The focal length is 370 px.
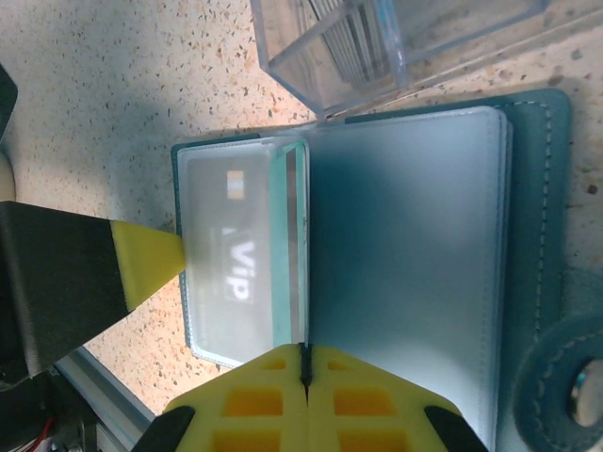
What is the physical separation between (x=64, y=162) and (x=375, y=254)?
0.282 meters

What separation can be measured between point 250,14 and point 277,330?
12.4 centimetres

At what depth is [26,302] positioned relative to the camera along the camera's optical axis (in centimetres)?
12.2

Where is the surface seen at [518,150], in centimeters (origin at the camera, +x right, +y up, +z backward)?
(5.4, 2.0, -9.1)

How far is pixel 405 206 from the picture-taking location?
0.108 m

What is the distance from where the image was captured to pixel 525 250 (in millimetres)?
92

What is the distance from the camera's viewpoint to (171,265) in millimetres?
159

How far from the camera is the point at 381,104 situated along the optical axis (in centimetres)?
11.5

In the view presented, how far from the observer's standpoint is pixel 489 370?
0.099 meters

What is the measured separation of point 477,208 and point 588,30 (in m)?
0.045

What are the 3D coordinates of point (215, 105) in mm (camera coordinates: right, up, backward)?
(-39, 56, -166)

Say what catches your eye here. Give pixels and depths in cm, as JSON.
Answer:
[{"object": "teal credit card", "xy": [287, 245], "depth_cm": 13.2}]

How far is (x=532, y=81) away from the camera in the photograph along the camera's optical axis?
0.089m

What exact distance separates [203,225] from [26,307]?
0.069 m

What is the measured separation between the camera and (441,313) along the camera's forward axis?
105 mm

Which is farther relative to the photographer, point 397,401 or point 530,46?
point 530,46

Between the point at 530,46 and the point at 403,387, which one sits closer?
the point at 403,387

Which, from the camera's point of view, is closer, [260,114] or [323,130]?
[323,130]
